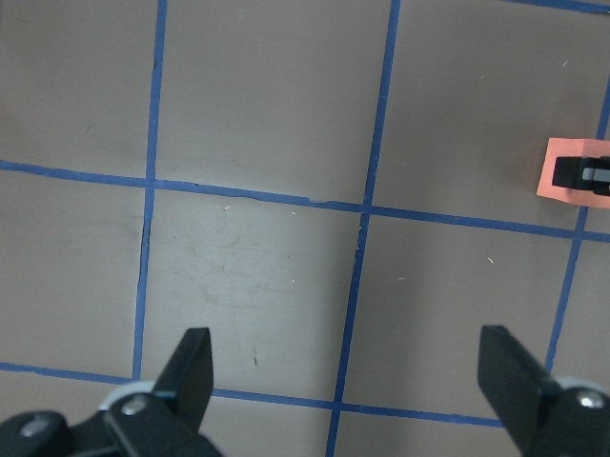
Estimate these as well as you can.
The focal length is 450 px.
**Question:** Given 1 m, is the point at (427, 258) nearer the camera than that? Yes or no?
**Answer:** Yes.

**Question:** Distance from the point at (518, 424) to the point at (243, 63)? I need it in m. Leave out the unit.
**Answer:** 0.440

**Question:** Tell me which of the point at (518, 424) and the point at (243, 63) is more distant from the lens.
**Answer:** point at (243, 63)

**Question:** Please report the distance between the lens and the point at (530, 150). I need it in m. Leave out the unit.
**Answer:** 0.486

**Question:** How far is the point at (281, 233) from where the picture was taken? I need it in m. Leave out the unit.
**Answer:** 0.501

